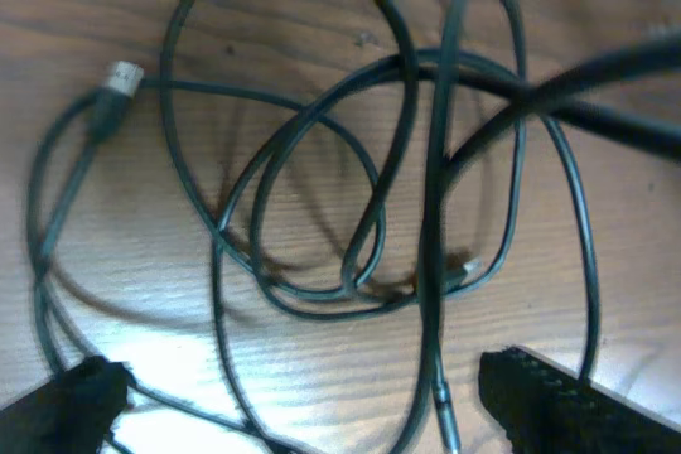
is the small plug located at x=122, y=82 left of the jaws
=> yes
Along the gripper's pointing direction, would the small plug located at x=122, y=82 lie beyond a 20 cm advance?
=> no
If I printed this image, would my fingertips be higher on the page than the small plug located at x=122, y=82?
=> no
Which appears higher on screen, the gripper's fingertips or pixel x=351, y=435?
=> the gripper's fingertips
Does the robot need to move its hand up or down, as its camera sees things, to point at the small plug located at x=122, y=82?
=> up
